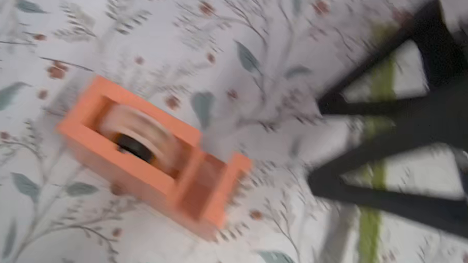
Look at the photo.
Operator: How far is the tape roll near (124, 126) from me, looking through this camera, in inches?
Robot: 7.5 inches
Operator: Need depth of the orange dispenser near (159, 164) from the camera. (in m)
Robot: 0.200 meters
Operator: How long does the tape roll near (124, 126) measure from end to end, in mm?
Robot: 47 millimeters
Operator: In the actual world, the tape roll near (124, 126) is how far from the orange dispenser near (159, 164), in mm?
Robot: 29 millimeters
